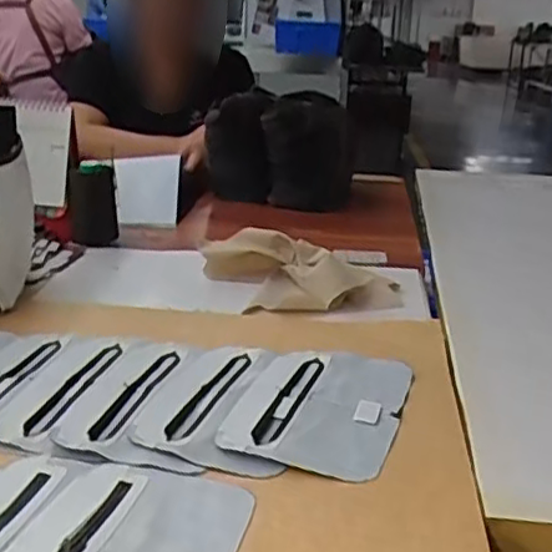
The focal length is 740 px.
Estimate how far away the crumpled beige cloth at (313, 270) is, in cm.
89.5
